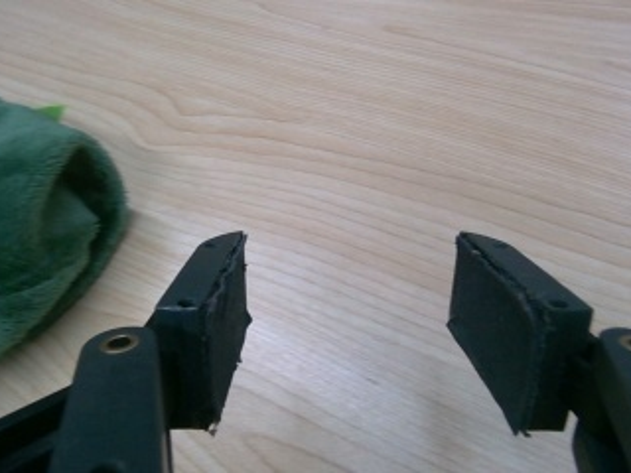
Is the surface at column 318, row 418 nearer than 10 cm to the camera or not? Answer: No.
